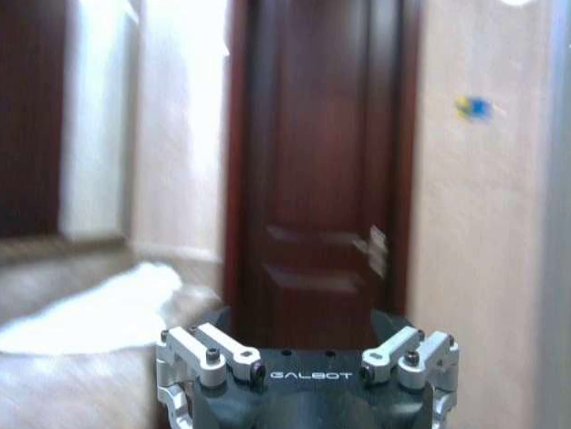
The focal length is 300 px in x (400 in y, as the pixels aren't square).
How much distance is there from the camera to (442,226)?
126.0cm

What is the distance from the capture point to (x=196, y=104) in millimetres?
1362

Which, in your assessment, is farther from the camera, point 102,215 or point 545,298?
point 102,215

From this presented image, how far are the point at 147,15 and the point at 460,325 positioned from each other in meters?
1.740

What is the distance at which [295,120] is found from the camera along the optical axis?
4.643 feet

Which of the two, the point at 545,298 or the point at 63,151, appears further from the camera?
the point at 63,151

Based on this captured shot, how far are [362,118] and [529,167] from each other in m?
0.706

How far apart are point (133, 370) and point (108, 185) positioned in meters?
0.925

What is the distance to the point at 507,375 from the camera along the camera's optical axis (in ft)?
4.052

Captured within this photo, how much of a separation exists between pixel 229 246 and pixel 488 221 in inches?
43.75

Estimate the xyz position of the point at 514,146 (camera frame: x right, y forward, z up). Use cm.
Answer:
(96.5, 124.2, 21.5)

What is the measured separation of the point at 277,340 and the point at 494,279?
3.185ft

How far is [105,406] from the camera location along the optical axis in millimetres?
569

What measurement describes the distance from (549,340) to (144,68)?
193.4 cm

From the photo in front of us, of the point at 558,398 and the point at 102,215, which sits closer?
the point at 558,398

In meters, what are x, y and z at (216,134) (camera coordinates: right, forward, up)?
(-0.312, 1.350, 0.272)

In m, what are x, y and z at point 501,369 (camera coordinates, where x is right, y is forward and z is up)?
(0.908, 1.237, -0.488)

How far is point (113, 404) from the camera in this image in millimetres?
576

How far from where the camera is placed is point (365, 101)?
4.531 feet

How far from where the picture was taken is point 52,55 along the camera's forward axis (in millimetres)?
1470

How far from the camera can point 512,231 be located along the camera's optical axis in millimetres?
1239
